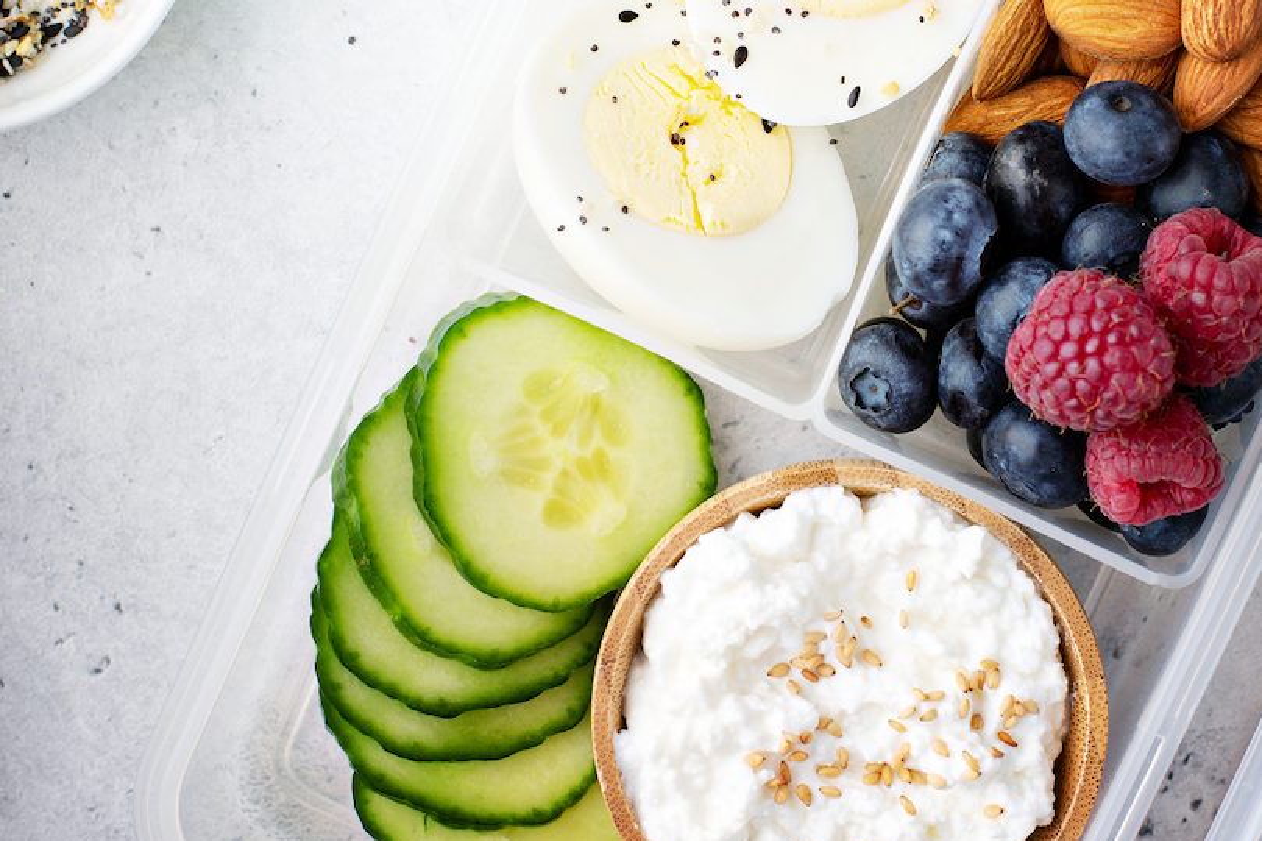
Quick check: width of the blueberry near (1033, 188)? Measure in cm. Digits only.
1.7

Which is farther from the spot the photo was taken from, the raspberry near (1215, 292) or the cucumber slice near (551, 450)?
cucumber slice

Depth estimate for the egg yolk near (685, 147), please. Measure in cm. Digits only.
28.3

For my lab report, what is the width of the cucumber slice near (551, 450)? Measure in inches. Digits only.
1.7

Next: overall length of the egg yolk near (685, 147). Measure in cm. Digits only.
3.0

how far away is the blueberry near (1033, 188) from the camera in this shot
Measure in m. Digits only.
0.266

